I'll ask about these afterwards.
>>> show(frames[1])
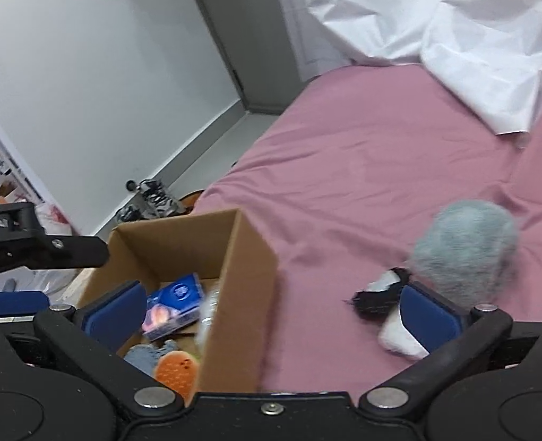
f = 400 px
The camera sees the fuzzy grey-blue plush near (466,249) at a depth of two hundred forty-two millimetres.
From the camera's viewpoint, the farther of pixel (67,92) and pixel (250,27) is pixel (250,27).
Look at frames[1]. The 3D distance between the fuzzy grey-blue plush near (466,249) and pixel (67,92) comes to one thousand three hundred twenty-nine millimetres.
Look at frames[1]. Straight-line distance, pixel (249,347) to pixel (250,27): one thousand three hundred ninety-four millimetres.
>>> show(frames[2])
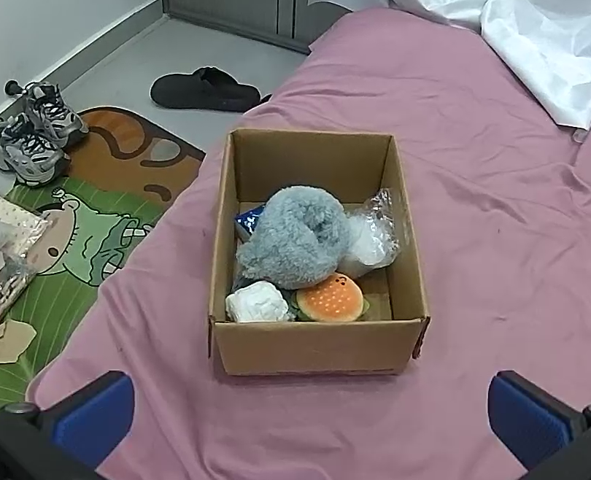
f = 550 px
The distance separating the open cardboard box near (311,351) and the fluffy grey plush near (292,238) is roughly ninety millimetres.
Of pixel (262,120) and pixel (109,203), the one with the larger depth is pixel (109,203).
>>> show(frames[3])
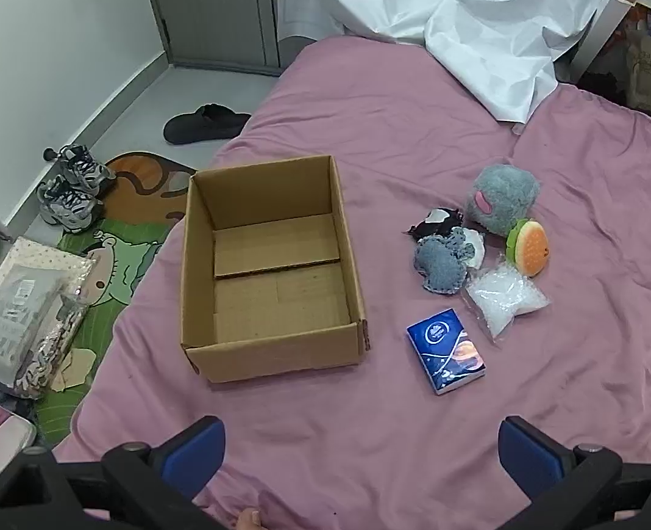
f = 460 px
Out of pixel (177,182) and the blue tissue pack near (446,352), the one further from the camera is pixel (177,182).
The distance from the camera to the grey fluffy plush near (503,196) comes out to four hundred forty-five millimetres.
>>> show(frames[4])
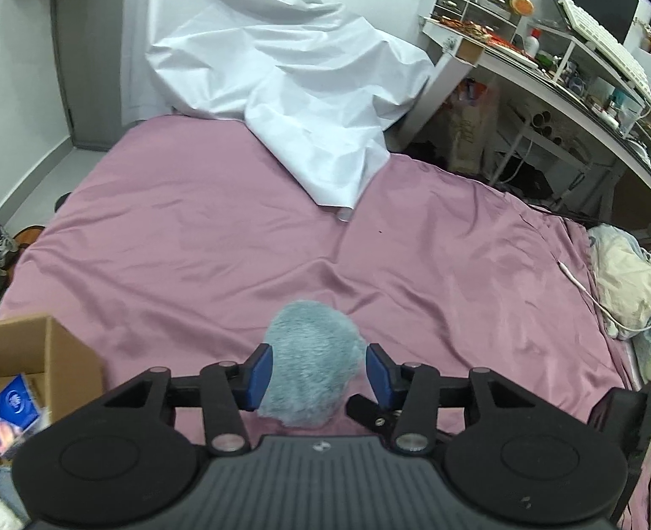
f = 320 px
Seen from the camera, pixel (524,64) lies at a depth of four hundred sixteen millimetres.
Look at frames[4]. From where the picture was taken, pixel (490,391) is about seventy-six millimetres away.
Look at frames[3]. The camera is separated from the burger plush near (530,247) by four hundred forty-five millimetres.
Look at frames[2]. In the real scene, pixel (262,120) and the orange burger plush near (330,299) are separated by two hundred eighty-four millimetres, point to point.
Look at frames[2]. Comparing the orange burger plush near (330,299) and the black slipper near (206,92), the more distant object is the black slipper.
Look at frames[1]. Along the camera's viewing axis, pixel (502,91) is four hundred thirty-one millimetres out.
